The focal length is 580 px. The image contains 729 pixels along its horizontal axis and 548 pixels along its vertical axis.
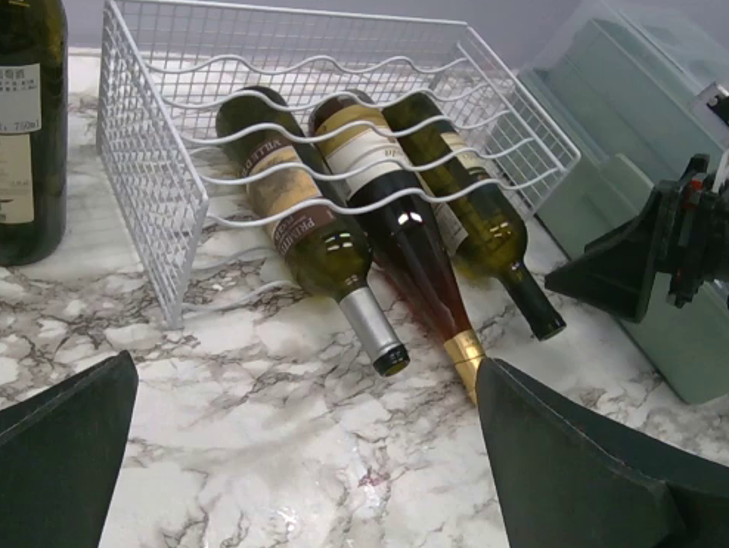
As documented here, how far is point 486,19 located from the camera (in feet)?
2.809

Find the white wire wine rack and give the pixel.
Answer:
[149, 129]

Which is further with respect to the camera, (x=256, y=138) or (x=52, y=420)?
(x=256, y=138)

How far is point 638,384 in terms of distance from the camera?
0.615 m

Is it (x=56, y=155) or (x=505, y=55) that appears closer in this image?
(x=56, y=155)

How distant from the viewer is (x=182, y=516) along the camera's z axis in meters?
0.361

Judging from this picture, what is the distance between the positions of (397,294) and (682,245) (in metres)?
0.239

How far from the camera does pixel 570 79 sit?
2.196ft

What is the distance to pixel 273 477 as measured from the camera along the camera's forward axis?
0.400 meters

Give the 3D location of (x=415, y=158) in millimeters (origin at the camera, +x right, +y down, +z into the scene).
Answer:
(51, -118, 604)

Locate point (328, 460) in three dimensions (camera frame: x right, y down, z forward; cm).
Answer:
(-2.7, 13.9, 42.5)

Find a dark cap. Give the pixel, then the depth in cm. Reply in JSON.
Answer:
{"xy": [539, 312], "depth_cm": 54.3}

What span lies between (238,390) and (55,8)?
27.3 centimetres

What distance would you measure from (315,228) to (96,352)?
0.188 meters

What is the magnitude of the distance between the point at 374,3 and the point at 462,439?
54.5cm

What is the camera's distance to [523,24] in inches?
35.48

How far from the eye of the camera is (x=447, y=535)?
426 mm

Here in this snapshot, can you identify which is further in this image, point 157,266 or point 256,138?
point 256,138

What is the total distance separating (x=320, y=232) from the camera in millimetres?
462
